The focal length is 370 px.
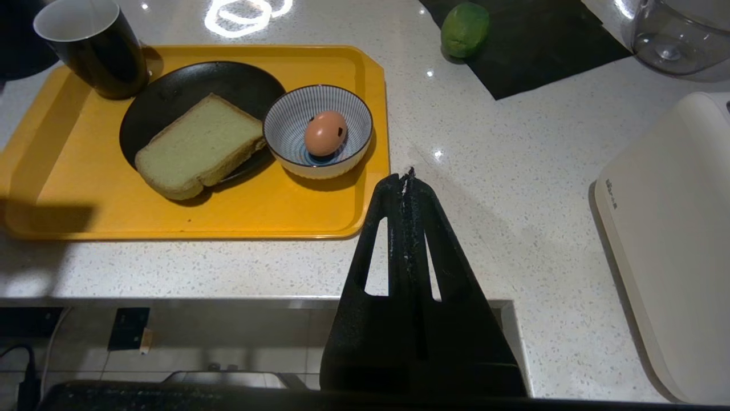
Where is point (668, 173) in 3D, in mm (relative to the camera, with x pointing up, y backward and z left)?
(32, -304, -264)

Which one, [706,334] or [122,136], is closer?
[706,334]

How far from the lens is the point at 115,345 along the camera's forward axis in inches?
43.22

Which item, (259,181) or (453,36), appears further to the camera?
(453,36)

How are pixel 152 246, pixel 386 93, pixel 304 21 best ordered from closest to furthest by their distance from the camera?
pixel 152 246 < pixel 386 93 < pixel 304 21

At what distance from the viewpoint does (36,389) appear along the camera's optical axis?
3.387 ft

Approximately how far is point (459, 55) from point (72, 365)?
1.356 m

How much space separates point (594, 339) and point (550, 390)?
0.072 meters

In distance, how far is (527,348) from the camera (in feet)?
1.143

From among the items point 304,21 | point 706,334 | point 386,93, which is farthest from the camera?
point 304,21

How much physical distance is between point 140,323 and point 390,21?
3.806ft

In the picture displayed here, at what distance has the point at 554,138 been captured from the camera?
46.6 cm

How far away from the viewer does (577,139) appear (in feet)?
1.532

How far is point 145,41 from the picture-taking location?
54.1 cm

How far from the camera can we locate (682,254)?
0.292m

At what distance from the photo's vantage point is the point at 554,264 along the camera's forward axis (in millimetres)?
388

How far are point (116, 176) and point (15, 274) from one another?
0.138 m

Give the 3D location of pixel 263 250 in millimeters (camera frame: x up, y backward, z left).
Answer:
(-44, -387, 111)

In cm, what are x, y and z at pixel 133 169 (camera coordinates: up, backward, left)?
(5.1, -43.2, 28.4)

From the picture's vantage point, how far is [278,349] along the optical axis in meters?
1.096

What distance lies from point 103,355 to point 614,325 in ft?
4.351

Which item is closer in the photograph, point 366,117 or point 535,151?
point 366,117

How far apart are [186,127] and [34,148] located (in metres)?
0.176
